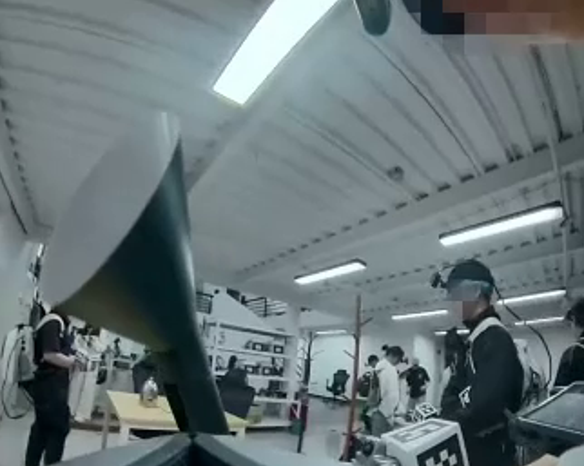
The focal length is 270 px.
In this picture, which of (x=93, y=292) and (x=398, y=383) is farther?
(x=398, y=383)

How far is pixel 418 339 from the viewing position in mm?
4952

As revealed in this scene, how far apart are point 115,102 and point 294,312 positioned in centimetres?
393.1

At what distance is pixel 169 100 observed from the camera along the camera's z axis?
1.771 m

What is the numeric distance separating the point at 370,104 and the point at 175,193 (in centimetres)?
210.4

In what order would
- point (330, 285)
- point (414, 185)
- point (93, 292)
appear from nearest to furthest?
point (93, 292) → point (414, 185) → point (330, 285)

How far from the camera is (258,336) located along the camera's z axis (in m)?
4.367

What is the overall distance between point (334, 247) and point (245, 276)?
1715 mm

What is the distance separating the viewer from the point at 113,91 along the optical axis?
5.250ft

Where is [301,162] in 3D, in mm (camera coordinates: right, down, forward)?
(98, -606, 2483)

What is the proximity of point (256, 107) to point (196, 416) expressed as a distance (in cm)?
183.6

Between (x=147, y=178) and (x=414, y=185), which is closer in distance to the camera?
(x=147, y=178)

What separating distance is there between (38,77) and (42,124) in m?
0.493

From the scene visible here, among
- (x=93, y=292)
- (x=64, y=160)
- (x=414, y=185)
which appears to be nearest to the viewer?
(x=93, y=292)

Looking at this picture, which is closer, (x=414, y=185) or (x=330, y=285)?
(x=414, y=185)

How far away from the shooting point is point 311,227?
3519 mm

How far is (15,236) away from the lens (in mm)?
2352

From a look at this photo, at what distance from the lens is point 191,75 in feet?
5.359

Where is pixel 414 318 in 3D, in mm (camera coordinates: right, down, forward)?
(2332, 1452, 5095)

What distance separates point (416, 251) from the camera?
3.943 m

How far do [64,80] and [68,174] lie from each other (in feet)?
3.967

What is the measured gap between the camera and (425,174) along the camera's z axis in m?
2.602

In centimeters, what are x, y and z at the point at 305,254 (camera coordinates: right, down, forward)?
(19.3, 29.6, 394.6)
